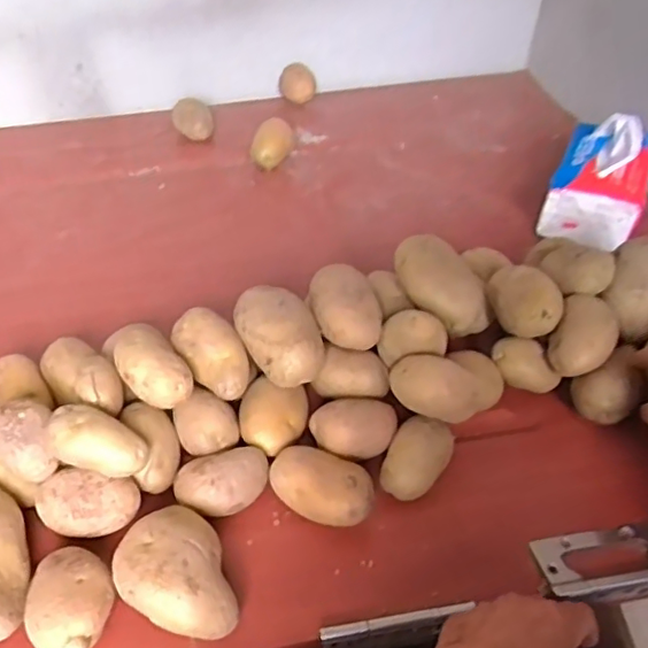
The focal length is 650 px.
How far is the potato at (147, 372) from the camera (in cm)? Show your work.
Edges: (120, 329), (180, 403)
Actual size ≈ 7.1 cm
Apparent size = sqrt((180 - 120)^2 + (403 - 329)^2) = 95 px
Depth = focal length * actual size / apparent size = 650 * 7.1 / 95 = 48.6 cm
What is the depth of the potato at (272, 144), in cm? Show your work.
Edges: (253, 162), (290, 125)
Actual size ≈ 6.5 cm
Apparent size = sqrt((290 - 253)^2 + (162 - 125)^2) = 52 px
Depth = focal length * actual size / apparent size = 650 * 6.5 / 52 = 81.2 cm
